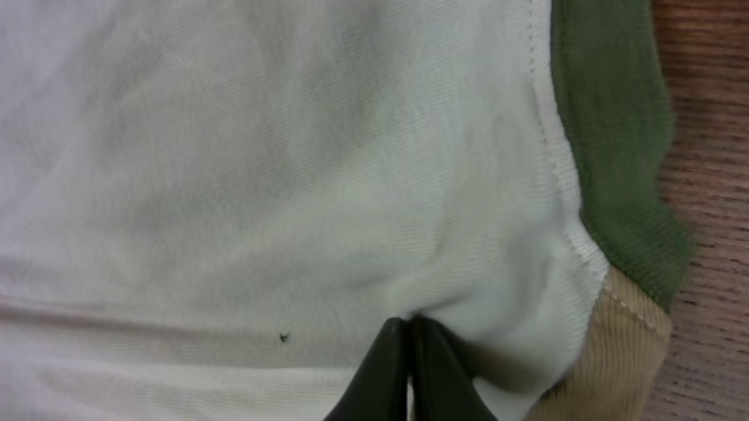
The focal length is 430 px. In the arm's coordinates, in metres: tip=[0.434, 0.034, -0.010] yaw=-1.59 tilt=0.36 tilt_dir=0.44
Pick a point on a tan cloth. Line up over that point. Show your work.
Tan cloth: pixel (601, 392)
Going straight down, the gripper lands at: (421, 330)
Error right in the picture ≈ 0.038 m
Error up in the picture ≈ -0.007 m
Picture right, in the arm's axes = (cos(yaw), sin(yaw)) = (cos(-1.59), sin(-1.59)) = (-0.019, -1.000)
Picture up, in the arm's axes = (-sin(yaw), cos(yaw)) = (1.000, -0.019)
Move = error right × picture right + error up × picture up = 0.038 × (-0.019, -1.000) + (-0.007) × (1.000, -0.019) = (-0.008, -0.038) m
New position = tip + move = (0.434, 0.034) + (-0.008, -0.038) = (0.426, -0.004) m
Distance to move = √((-0.008)² + (-0.038)²) = 0.039 m
Lined up before the move (within 0.02 m)? 0.039 ≥ 0.02, so no
